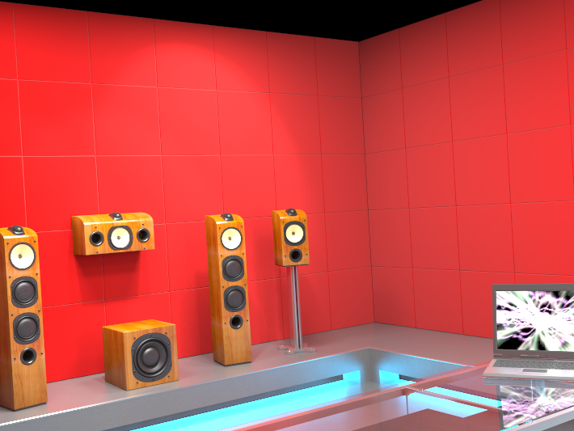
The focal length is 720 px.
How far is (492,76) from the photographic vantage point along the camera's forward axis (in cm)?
526

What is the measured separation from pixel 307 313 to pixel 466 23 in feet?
8.55

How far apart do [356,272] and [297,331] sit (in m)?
1.21

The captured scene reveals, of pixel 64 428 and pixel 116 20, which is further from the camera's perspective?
pixel 116 20

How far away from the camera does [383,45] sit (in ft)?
20.1

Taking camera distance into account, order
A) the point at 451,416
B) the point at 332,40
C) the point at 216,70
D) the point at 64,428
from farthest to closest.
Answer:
the point at 332,40 > the point at 216,70 > the point at 64,428 > the point at 451,416

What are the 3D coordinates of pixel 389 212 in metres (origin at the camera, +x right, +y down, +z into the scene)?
(0.88, -0.03, 6.19)

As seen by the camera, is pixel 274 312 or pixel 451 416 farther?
pixel 274 312

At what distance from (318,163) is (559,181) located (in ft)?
6.52

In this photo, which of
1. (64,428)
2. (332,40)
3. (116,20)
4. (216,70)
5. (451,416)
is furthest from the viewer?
(332,40)

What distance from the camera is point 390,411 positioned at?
213 centimetres

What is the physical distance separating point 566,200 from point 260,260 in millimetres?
2292

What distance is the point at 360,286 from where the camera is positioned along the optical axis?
6.32 m

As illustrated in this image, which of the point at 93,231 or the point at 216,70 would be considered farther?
the point at 216,70

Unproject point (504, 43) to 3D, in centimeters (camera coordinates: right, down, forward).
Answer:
(155, -123, 516)

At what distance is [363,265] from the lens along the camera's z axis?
635 centimetres

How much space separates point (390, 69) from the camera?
6084 millimetres

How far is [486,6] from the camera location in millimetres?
5271

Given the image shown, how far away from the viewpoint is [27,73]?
15.3 ft

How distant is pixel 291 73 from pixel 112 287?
2.31 metres

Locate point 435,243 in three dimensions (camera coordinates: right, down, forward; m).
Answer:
(1.19, 0.23, 5.79)

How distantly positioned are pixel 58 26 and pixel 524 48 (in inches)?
126

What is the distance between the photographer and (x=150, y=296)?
5137mm
